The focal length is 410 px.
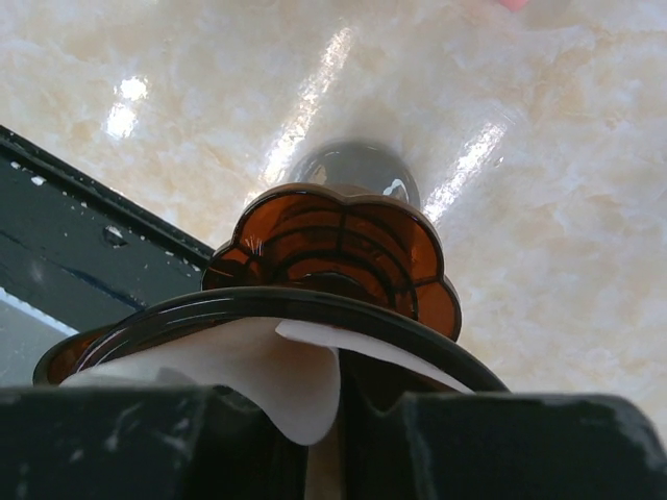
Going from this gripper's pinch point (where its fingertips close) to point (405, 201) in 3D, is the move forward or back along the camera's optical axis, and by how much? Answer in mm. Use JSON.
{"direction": "forward", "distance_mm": 122}

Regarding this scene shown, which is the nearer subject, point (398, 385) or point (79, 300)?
point (398, 385)

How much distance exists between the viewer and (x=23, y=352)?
0.367 metres

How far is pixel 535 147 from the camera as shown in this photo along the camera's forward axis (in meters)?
0.248

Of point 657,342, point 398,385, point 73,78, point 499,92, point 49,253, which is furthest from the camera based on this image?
point 49,253

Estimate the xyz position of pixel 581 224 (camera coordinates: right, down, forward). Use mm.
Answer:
(162, -19, 264)

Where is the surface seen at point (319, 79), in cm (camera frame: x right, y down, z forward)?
(-0.8, -10.5, 24.7)

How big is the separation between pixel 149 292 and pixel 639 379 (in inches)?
15.23

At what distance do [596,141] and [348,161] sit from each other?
0.491 ft

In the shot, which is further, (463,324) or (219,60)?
(463,324)

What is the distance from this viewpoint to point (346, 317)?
0.290ft

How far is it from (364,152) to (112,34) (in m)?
0.173

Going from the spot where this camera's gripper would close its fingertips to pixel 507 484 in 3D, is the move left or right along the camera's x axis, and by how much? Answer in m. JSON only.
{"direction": "right", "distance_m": 0.016}

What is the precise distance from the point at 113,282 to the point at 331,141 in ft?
0.687

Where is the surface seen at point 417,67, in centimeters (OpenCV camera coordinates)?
(4.9, -10.9, 23.7)

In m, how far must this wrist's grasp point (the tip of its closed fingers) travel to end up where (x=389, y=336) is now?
0.064

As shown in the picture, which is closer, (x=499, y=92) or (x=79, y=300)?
(x=499, y=92)

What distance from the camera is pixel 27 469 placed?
0.030 meters

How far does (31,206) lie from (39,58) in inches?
4.23

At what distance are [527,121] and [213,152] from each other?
0.657ft

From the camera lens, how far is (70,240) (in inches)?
12.33

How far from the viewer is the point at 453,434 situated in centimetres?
3.2

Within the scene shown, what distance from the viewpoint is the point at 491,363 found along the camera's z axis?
1.046ft

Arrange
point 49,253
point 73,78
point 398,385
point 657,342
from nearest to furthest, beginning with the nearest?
point 398,385, point 73,78, point 657,342, point 49,253

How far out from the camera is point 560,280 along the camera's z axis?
283 millimetres

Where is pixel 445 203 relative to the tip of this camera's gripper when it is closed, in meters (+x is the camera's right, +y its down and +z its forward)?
(0.078, -0.053, 0.121)

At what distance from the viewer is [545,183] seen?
256 millimetres
